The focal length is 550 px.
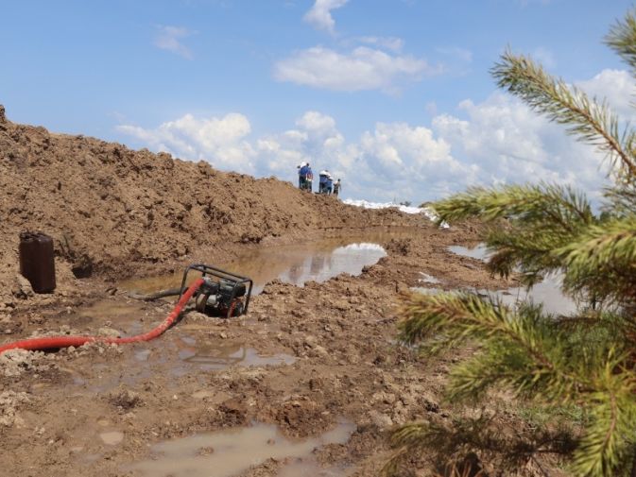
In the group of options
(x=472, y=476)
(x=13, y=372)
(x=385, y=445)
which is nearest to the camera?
(x=472, y=476)

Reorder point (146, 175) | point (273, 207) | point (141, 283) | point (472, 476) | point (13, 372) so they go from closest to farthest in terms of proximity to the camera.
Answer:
point (472, 476) < point (13, 372) < point (141, 283) < point (146, 175) < point (273, 207)

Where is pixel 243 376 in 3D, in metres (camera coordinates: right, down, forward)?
(-1.02, 1.88, 7.39)

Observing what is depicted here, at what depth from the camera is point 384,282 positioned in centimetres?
1456

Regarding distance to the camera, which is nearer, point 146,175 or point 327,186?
point 146,175

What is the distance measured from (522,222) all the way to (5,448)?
506 cm

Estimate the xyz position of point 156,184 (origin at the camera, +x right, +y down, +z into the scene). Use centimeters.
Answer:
(-565, -188, 1884)

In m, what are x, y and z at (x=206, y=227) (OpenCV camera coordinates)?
(-3.99, -0.41, 19.33)

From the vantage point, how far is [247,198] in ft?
77.4

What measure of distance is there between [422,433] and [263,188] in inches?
917

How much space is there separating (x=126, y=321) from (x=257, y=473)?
5.28 meters

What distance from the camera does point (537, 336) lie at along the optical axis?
9.37 feet

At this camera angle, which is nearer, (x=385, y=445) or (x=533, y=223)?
(x=533, y=223)

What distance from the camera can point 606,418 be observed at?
2.59m

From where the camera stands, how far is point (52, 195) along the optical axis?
13.6 metres

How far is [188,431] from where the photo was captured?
5849 millimetres

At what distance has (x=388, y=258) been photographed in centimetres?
1888

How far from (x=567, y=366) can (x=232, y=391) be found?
16.2 feet

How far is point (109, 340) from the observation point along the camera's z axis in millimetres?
8098

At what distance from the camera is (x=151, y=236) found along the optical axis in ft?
52.8

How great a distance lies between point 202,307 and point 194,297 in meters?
1.21

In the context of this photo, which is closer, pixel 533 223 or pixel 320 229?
pixel 533 223

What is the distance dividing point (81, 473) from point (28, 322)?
196 inches
